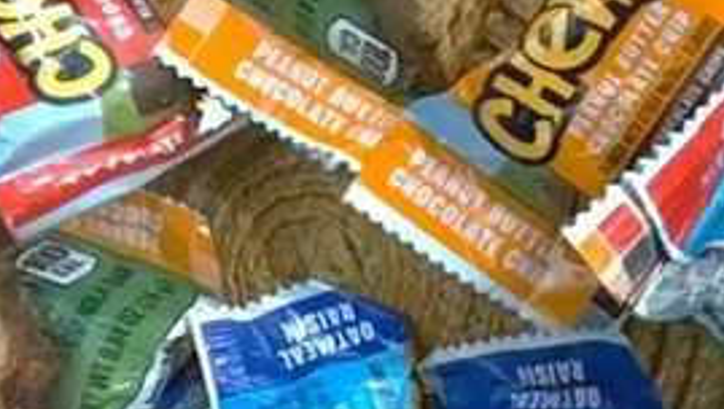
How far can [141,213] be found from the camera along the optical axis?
13.8cm

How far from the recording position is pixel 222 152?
150mm

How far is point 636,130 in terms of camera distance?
113 mm

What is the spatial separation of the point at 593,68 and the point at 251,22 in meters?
0.055

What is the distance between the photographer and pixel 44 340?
139 mm

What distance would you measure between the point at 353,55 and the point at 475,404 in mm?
56

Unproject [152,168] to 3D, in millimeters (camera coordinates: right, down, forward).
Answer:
(-30, -5, 136)

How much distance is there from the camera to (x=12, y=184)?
0.428ft

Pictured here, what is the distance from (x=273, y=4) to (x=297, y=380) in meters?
0.057

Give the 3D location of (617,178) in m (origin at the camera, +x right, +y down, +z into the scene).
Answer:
(0.033, -0.003, 0.109)

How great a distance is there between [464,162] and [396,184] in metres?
0.010

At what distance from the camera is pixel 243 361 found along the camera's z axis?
130 millimetres

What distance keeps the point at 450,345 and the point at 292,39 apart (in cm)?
5.3

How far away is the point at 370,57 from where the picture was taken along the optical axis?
13.6 centimetres

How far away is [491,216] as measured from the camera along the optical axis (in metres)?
0.127

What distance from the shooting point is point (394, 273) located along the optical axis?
0.467ft

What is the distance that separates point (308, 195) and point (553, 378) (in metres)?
0.052

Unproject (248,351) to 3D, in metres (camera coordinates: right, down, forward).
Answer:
(-0.016, 0.022, 0.131)
